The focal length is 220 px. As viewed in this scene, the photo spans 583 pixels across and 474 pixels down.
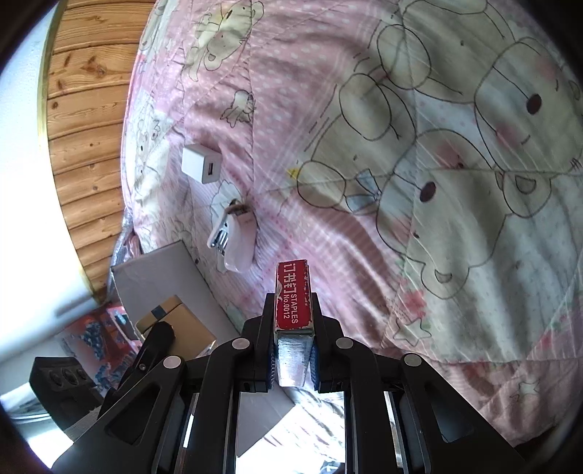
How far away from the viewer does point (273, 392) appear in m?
0.253

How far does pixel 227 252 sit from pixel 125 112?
41.0 centimetres

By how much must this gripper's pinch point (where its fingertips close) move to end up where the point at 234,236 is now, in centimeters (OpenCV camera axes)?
(-4.4, -4.1, 4.5)

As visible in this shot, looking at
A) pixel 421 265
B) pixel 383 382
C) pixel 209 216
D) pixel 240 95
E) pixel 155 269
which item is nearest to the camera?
pixel 383 382

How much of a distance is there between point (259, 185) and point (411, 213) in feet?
0.349

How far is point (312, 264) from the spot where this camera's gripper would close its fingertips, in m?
0.036

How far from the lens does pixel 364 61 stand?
0.084m

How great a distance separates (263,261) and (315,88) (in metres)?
0.138

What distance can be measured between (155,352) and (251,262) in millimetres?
114

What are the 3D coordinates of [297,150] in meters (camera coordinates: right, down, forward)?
(0.006, -0.057, 0.131)

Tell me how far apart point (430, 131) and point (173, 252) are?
0.307 metres

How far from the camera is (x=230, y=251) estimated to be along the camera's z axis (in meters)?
0.180

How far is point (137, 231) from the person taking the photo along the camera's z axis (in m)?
0.490

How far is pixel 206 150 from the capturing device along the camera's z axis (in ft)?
0.593

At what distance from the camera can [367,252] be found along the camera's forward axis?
0.408 feet

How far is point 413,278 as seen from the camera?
0.360 ft

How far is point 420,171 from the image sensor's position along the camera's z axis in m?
0.090

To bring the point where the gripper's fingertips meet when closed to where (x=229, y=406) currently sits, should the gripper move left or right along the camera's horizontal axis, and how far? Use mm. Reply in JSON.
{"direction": "left", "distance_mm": 17}

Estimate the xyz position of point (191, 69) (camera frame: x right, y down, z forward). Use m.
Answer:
(-0.102, -0.182, 0.169)

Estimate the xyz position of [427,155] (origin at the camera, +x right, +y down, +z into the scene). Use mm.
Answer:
(65, -40, 85)

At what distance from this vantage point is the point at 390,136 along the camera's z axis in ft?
0.307

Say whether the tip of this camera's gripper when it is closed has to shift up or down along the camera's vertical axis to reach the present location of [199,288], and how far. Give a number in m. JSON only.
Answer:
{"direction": "down", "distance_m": 0.025}

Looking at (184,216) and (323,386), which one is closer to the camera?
(323,386)

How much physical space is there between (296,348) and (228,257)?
119 millimetres

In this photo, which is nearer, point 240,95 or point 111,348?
point 240,95

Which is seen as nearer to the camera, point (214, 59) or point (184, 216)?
point (214, 59)

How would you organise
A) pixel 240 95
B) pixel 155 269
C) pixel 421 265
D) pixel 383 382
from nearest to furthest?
pixel 383 382 < pixel 421 265 < pixel 240 95 < pixel 155 269
